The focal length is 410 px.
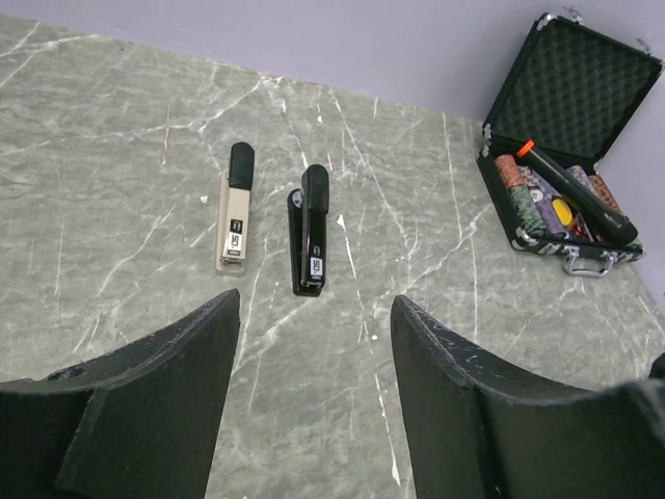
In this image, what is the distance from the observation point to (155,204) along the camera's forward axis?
45.6 cm

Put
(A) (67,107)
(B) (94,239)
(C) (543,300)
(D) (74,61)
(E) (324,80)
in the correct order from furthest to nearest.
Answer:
1. (E) (324,80)
2. (C) (543,300)
3. (D) (74,61)
4. (A) (67,107)
5. (B) (94,239)

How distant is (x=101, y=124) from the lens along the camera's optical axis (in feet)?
1.59

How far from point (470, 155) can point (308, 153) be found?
0.33 m

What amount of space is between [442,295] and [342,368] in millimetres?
185

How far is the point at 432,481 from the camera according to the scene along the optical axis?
0.295ft

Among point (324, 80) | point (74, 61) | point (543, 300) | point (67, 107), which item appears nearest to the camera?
point (67, 107)

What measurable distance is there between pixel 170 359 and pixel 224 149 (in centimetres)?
48.9

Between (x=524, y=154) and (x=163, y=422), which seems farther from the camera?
(x=524, y=154)

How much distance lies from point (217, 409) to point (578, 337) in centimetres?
62.6

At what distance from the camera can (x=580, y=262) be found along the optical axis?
687 mm

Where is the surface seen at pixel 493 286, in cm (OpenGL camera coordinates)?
(23.4, -5.0, -58.7)

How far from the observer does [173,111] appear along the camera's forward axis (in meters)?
0.54

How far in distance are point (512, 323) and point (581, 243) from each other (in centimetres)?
21.7

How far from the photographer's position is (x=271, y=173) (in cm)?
54.4

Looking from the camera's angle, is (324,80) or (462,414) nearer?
(462,414)

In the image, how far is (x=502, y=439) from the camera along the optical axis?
0.184 ft

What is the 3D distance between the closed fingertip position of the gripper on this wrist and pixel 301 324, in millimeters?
303

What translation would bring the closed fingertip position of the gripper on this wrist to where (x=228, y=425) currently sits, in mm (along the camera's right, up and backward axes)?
(-87, -139, -217)

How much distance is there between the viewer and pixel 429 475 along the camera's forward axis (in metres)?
0.09

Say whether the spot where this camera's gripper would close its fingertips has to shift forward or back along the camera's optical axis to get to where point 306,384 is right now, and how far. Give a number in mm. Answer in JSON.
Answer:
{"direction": "forward", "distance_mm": 263}

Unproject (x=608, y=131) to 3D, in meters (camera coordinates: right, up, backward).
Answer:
(0.547, 0.238, -0.794)

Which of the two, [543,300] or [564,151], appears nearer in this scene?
[543,300]

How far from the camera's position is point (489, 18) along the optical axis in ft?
2.12

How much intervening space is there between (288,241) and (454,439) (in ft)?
1.41

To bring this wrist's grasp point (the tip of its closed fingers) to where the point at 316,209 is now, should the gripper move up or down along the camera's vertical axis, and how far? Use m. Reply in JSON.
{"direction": "up", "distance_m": 0.066}

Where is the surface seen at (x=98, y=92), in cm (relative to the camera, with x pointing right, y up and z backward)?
(-29.5, 20.2, -50.9)
